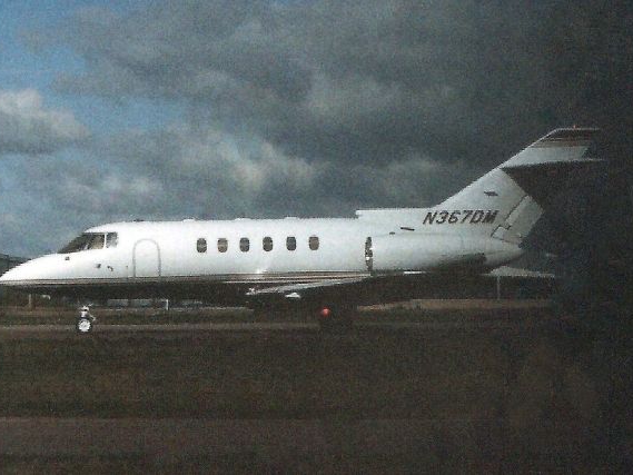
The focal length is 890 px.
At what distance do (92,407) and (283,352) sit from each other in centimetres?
813

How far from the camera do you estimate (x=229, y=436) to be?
9.61 m

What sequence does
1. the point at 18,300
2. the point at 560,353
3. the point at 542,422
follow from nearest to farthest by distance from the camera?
the point at 542,422, the point at 560,353, the point at 18,300

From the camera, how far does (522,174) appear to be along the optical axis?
2703 cm

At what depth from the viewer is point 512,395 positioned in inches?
501

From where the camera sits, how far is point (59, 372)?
1669 cm

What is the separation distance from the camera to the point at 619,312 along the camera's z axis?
15.8 m

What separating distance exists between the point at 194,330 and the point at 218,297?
1.84m

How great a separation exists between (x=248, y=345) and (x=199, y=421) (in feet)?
36.9

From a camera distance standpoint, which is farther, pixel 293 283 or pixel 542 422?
pixel 293 283

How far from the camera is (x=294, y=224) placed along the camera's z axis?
27.3m

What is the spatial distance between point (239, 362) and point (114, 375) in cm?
291

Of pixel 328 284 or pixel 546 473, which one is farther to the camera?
pixel 328 284

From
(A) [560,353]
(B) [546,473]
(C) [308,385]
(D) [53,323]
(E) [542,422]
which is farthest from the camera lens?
(D) [53,323]

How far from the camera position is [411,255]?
85.8 feet

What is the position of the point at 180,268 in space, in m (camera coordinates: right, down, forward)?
(-4.15, 0.95, 27.28)

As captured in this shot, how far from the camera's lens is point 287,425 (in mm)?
10223

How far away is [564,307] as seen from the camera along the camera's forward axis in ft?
55.0

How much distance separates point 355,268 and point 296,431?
666 inches

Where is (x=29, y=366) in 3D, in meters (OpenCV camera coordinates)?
(-5.70, 2.56, 17.67)

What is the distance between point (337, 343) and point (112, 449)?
13.6 m

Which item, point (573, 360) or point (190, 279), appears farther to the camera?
point (190, 279)

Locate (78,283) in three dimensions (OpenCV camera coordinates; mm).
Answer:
(-7384, 1415, 27602)
